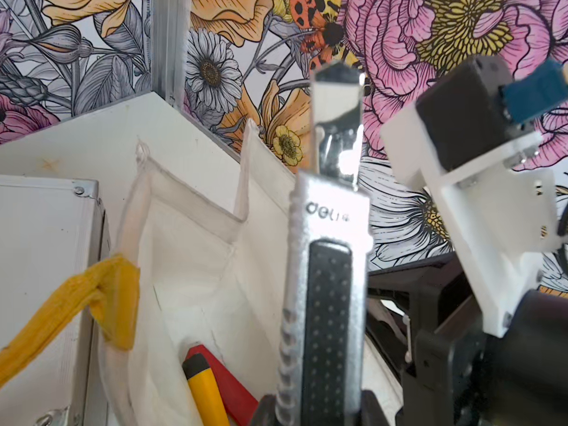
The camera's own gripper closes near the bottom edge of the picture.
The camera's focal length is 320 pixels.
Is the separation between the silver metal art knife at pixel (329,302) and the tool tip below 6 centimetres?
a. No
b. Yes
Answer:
b
